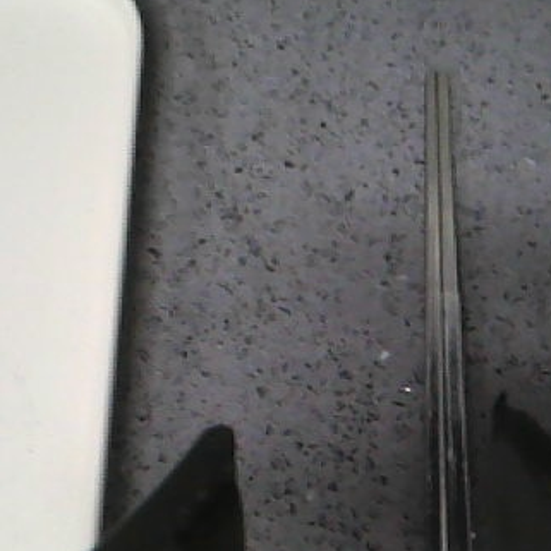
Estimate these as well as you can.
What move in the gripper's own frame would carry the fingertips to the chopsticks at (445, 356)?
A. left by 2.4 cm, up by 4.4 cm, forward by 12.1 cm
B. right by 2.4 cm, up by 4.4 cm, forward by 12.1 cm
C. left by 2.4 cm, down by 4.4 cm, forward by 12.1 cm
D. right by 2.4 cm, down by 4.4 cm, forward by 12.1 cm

D. right by 2.4 cm, down by 4.4 cm, forward by 12.1 cm

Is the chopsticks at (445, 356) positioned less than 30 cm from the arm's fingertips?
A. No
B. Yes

B. Yes

